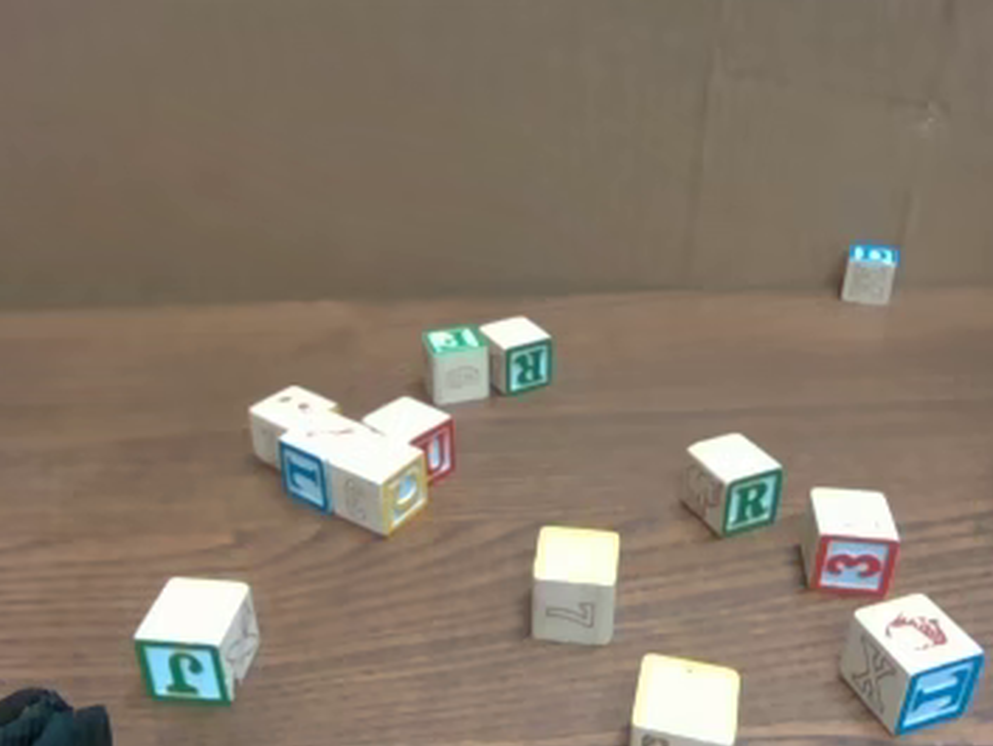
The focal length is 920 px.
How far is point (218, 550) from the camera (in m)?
0.386
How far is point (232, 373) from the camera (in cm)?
52.8
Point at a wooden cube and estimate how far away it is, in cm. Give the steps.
Pixel: (201, 631)
Edge pixels: (136, 636), (256, 645)
Size in pixels = √((256 - 136)² + (645 - 636)²) = 120 px
Real size ≈ 4.1 cm
Distance from the camera = focal length × real size / size in pixels = 920 × 4.1 / 120 = 31.4 cm
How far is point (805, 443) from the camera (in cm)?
46.0
